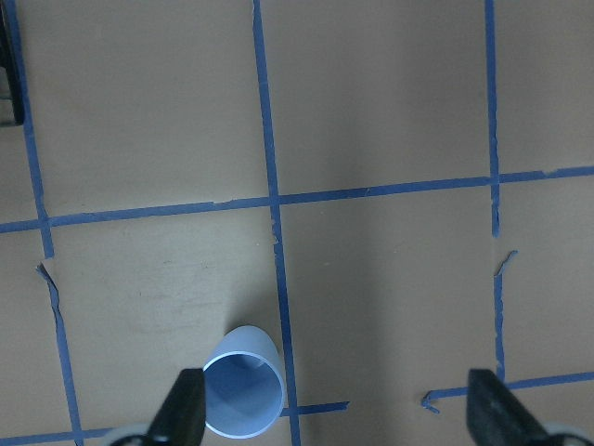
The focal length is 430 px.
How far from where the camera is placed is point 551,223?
1.562 feet

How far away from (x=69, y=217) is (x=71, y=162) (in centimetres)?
5.8

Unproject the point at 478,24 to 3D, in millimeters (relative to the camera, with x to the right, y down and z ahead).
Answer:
(185, -206, 447)

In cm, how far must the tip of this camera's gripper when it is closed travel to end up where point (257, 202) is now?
31.3

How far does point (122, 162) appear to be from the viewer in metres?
0.45

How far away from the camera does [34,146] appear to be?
0.44 metres

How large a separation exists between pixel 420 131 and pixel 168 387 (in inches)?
15.48

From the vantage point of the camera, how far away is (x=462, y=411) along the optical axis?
49.7 centimetres

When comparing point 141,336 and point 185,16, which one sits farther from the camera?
point 141,336

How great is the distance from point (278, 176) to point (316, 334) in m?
0.18

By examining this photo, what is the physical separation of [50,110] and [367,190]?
0.34m

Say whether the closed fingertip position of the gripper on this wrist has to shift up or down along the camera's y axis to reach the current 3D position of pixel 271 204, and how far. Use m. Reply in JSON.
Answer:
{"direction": "up", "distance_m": 0.077}

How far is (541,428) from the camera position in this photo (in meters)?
0.11

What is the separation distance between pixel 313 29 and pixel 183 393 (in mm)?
402

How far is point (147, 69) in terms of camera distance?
0.44 meters

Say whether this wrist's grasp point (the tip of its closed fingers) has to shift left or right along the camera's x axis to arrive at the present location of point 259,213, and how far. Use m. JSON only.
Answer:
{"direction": "left", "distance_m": 0.056}

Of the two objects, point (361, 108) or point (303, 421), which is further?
point (303, 421)

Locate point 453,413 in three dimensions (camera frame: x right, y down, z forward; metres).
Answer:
(0.176, 0.222, 0.496)

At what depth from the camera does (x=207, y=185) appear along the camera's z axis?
45.2 cm

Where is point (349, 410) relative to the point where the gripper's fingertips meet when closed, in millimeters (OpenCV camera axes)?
(43, 156, 329)

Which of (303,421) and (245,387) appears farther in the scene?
(303,421)

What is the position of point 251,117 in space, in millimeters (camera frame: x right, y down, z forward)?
(-52, -109, 447)

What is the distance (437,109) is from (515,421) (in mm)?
393

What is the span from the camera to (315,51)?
442 mm

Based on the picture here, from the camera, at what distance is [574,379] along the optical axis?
0.50m
